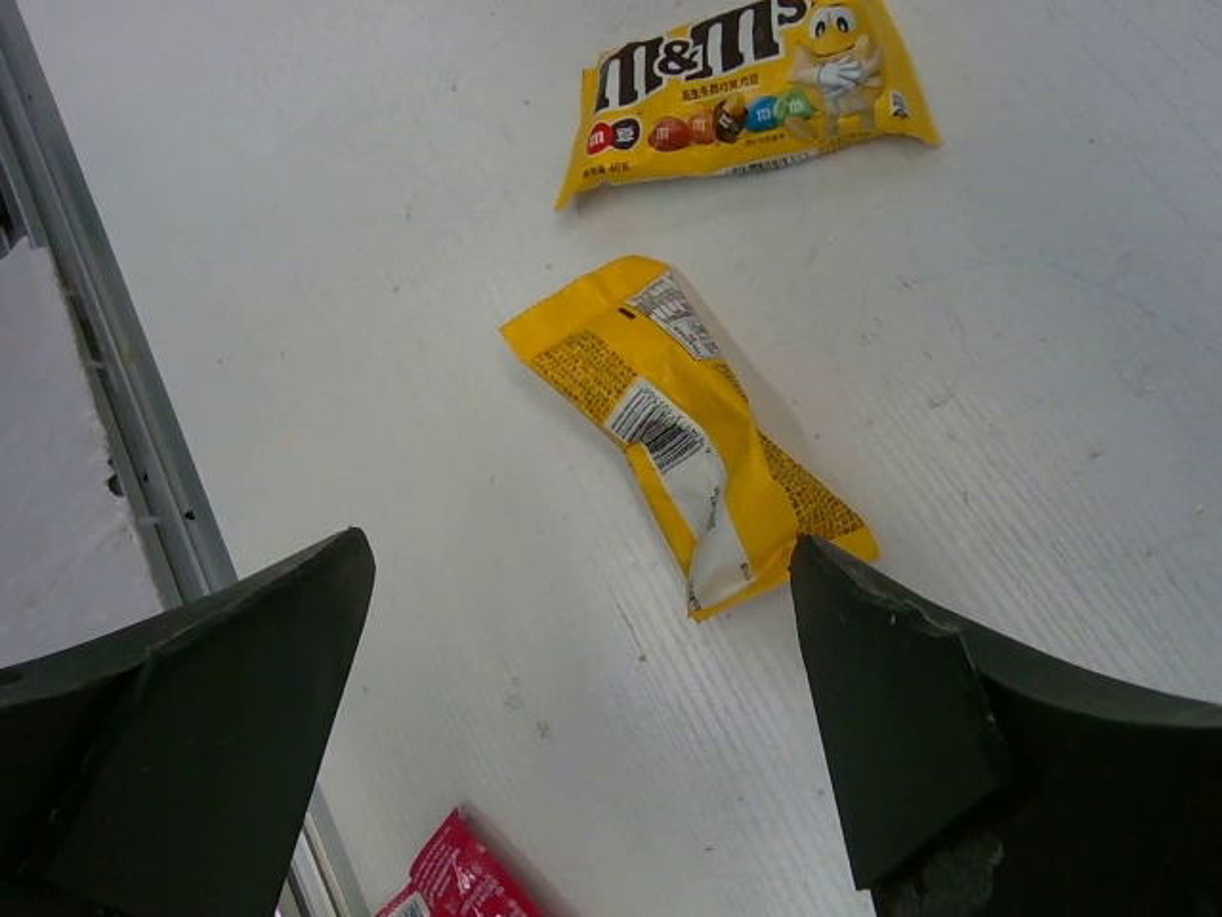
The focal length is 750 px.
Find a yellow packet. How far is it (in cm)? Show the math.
Position in the image: (770, 85)
Endpoints: (583, 118), (908, 61)
Apparent size = √((908 − 583)² + (118 − 61)²) = 330 px
True size ≈ 11.2 cm
Depth = focal length × true size / apparent size = 750 × 11.2 / 330 = 25.5 cm
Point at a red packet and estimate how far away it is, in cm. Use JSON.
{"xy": [461, 877], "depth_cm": 27.2}
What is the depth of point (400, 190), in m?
0.324
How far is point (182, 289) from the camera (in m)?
0.367
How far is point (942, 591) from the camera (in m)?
0.234
